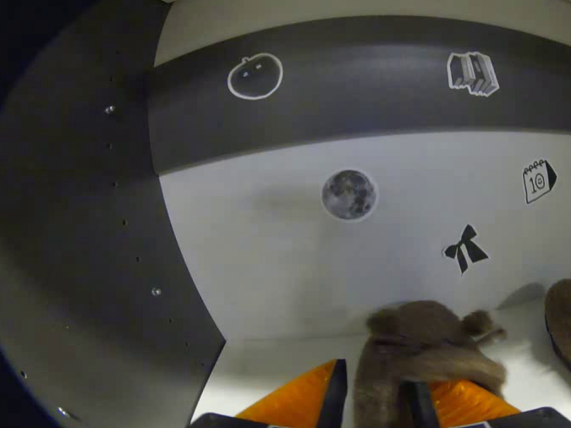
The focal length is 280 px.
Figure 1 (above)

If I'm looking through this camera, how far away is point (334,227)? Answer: 204 millimeters from the camera.
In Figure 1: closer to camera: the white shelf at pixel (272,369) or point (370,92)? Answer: Point (370,92) is closer to the camera.
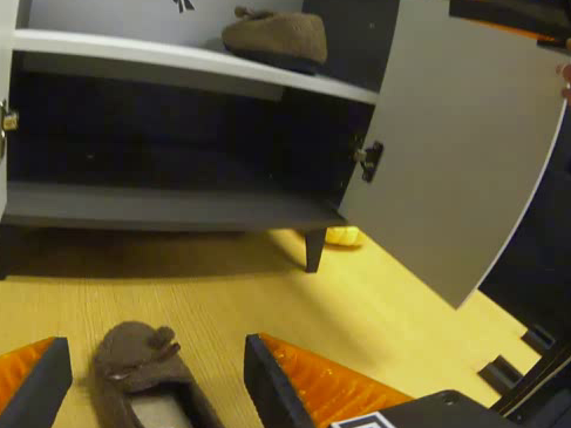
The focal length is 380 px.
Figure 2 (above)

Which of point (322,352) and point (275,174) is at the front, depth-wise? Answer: Point (322,352) is closer to the camera.
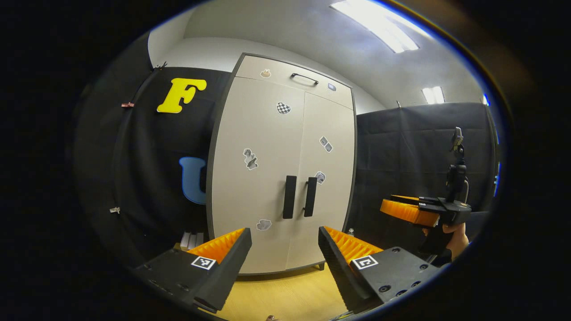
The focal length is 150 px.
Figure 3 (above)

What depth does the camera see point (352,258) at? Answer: Estimated at 69 millimeters.
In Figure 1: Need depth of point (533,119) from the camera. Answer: Looks like 136 millimeters.
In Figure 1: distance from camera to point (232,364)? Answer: 230 millimeters, roughly.
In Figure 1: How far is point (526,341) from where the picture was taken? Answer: It's about 140 millimeters away.
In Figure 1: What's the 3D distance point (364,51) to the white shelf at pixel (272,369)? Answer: My estimate is 307 millimeters.
